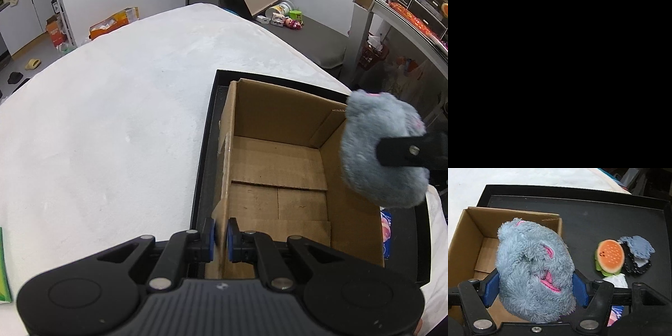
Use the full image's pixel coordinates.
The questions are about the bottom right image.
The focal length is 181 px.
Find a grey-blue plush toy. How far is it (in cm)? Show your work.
Location: (534, 269)
Edge pixels: (498, 271), (574, 268)
Apparent size = √((574 - 498)² + (271 - 268)²) = 76 px
True size ≈ 5.4 cm
Distance = focal length · true size / apparent size = 181 · 5.4 / 76 = 12.9 cm
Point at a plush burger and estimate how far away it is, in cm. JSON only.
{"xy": [609, 256], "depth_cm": 27.8}
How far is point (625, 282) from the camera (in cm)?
25.5
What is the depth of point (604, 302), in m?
0.071
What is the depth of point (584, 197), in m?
0.359
